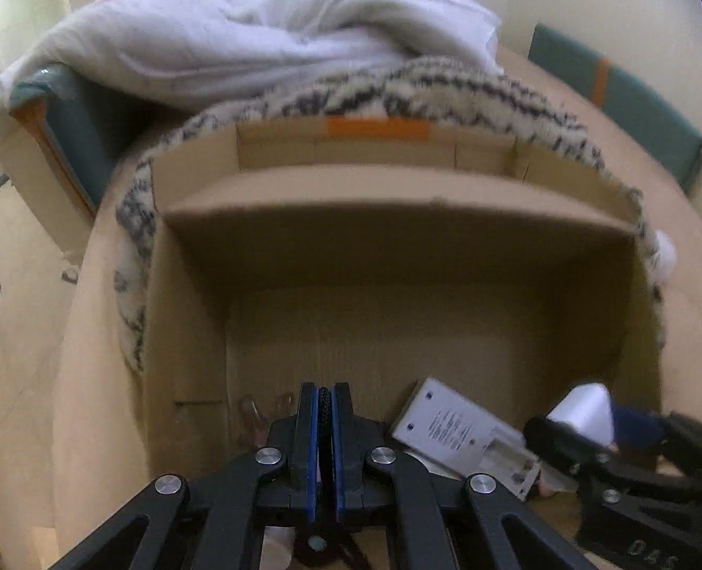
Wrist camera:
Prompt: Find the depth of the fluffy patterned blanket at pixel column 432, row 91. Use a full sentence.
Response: The depth at the fluffy patterned blanket at pixel column 432, row 91 is 324 mm.

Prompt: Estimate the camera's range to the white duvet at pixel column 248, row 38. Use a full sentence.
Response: The camera is separated from the white duvet at pixel column 248, row 38 by 341 mm.

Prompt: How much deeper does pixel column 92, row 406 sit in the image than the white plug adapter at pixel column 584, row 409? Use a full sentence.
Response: With the white plug adapter at pixel column 584, row 409 set to zero depth, pixel column 92, row 406 sits at 84 mm.

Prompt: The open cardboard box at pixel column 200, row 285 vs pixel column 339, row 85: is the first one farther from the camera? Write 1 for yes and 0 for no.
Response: 0

